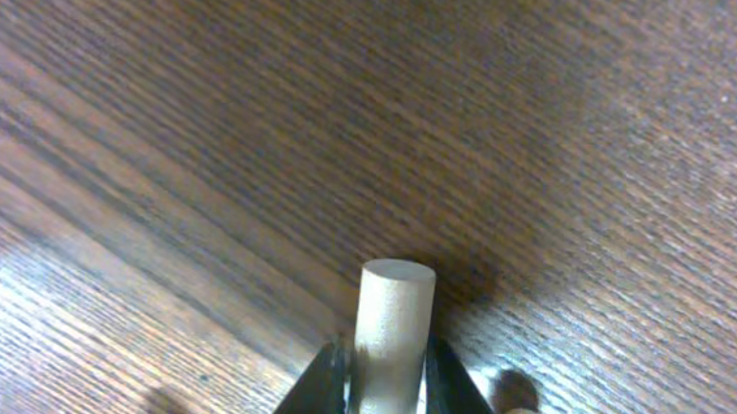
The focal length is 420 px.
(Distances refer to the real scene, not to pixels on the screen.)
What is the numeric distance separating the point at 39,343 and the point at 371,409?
0.087 meters

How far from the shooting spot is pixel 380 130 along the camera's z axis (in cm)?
9.2

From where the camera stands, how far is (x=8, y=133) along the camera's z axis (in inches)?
3.91

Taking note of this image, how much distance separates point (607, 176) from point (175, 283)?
0.330 feet

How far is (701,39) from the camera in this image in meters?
0.083

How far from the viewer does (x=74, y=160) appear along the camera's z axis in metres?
0.099

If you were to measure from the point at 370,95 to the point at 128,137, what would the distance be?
5.6cm

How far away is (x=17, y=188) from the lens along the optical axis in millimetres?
101

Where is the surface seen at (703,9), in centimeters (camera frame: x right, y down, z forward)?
(6.6, -3.9, 8.3)

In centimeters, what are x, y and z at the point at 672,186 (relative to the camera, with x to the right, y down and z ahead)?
(6.4, -0.4, 8.8)

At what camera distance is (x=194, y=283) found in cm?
10.0

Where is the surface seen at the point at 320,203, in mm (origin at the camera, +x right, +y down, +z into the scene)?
(-11, -1, 95)

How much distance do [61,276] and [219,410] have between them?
0.167 feet

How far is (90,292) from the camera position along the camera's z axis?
0.103 meters

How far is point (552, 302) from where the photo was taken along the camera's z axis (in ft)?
0.306

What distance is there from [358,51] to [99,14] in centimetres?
5.9

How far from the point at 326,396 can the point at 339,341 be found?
2.9 cm

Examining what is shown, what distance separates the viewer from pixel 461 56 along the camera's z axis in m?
0.088
